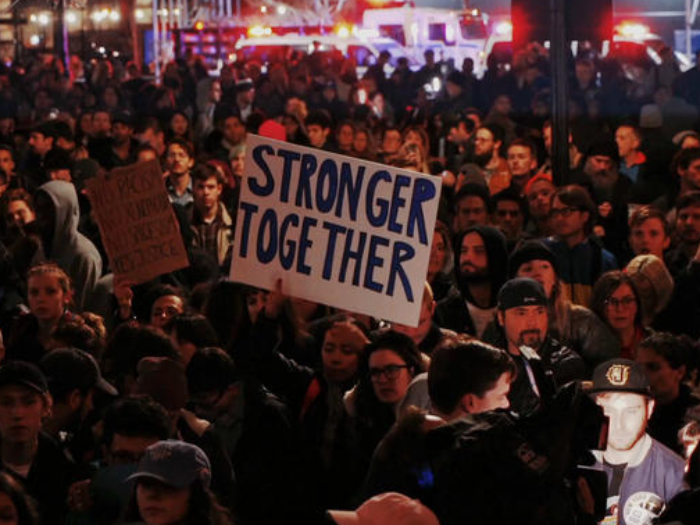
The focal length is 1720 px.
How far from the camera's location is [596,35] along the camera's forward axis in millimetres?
10943

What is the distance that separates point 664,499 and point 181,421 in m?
1.83

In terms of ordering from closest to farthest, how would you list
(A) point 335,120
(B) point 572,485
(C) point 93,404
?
(B) point 572,485 < (C) point 93,404 < (A) point 335,120

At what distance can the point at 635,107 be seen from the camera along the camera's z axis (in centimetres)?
1946

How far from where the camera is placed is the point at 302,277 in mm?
7603

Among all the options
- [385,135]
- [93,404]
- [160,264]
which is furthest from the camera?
[385,135]

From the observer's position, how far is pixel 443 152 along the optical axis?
17494mm

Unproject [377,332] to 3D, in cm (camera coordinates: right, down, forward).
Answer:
(10, 27, 666)

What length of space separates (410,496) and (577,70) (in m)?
16.2

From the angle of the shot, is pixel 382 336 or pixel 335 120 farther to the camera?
pixel 335 120

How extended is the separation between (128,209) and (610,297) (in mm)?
2981

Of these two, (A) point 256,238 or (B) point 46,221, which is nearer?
(A) point 256,238

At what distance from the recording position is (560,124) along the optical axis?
1101 cm

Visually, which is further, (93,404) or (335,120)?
(335,120)

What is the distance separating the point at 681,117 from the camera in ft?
55.9

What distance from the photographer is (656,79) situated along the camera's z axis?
844 inches

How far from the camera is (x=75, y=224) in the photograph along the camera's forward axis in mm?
10082

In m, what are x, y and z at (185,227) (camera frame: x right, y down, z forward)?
(-1.06, -0.23, 11.10)

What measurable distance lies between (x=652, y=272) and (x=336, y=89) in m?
16.0

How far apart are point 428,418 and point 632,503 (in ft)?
3.31

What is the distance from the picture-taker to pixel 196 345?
739cm

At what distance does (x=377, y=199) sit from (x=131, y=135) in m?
10.0

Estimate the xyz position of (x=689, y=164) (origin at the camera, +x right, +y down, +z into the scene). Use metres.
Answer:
(2.35, -0.68, 11.92)
